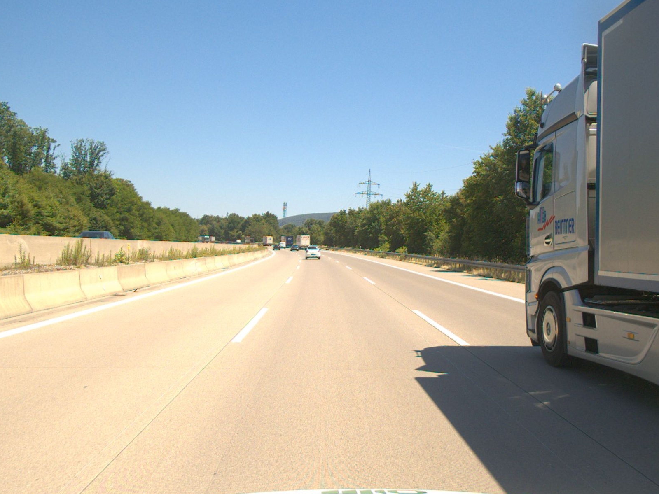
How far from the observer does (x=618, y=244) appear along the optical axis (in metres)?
7.20

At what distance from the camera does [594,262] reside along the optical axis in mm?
7731

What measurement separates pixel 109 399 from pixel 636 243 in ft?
18.6

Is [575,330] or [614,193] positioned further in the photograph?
[575,330]

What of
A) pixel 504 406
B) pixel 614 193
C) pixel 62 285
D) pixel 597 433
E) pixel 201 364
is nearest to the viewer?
pixel 597 433

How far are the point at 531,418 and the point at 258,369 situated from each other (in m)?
3.67

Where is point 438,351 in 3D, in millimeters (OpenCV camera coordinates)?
(1654, 1508, 10082)

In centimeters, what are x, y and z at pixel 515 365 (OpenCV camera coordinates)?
(252, 153, 897)

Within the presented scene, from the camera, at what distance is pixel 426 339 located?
448 inches

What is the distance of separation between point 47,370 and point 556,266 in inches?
260

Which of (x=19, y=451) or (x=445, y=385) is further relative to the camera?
(x=445, y=385)

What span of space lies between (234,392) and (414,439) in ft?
8.22

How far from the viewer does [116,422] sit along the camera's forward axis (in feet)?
19.2

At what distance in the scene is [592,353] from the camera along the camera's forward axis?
7.54 metres

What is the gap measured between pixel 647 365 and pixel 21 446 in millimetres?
5783

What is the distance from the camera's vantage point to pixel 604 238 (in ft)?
24.3

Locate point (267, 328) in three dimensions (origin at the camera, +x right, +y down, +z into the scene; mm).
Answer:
(-1188, 1481, 12684)

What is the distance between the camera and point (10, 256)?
1925 cm

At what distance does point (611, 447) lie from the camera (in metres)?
5.19

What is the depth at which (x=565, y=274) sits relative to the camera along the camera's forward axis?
345 inches

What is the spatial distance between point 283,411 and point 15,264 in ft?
52.4

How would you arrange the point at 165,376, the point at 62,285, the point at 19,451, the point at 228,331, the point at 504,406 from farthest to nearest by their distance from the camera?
the point at 62,285 > the point at 228,331 > the point at 165,376 > the point at 504,406 > the point at 19,451
